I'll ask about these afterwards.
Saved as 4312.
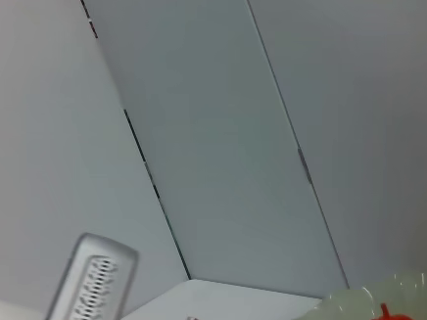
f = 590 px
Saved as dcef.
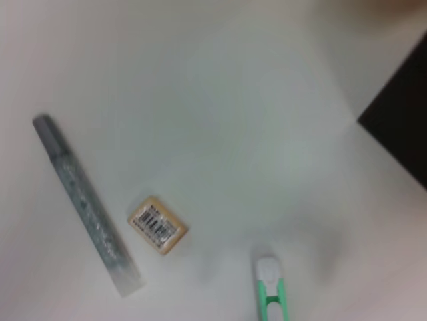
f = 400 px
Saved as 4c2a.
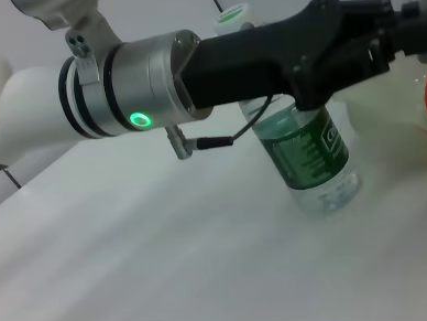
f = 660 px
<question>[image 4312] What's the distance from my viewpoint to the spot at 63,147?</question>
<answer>98.7 cm</answer>
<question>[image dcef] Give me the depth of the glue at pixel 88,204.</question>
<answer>25.8 cm</answer>
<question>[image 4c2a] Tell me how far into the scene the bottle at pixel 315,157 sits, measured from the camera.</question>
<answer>51.4 cm</answer>
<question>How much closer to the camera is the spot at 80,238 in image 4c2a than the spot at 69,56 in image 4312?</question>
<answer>27.0 cm</answer>
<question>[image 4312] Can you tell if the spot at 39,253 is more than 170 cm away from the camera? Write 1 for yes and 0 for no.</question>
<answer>0</answer>
